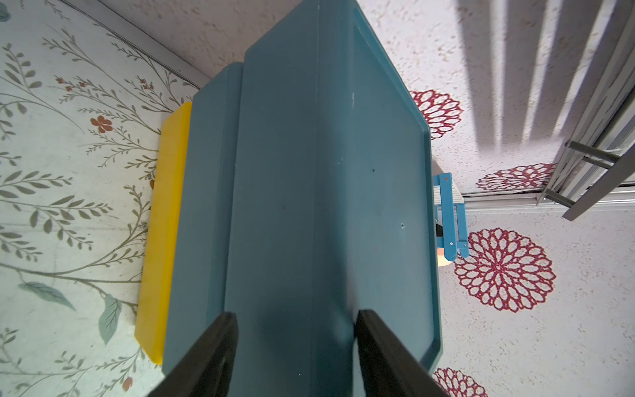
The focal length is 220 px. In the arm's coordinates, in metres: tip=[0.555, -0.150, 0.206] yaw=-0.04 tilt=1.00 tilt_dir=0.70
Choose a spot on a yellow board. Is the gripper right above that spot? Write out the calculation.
Yellow board: at (164, 223)
Spot straight below the gripper: (302, 321)
Gap right in the image ≈ -0.012 m
Gap up in the image ≈ 0.041 m
Image right, in the arm's axes = (cos(yaw), sin(yaw)) = (cos(-0.04), sin(-0.04)) = (0.999, -0.040)
Image up, in the arm's axes = (-sin(yaw), cos(yaw)) = (0.040, 0.999)
Move = gap right * image right + gap up * image up = -0.012 * (0.999, -0.040) + 0.041 * (0.040, 0.999) = (-0.010, 0.041) m
Target = tip + move = (0.555, -0.150) + (-0.010, 0.041) = (0.545, -0.109) m
Length of the move = sqrt((-0.010)^2 + 0.041^2) = 0.042 m
Lined up (within 0.02 m)? 0.042 >= 0.02, so no
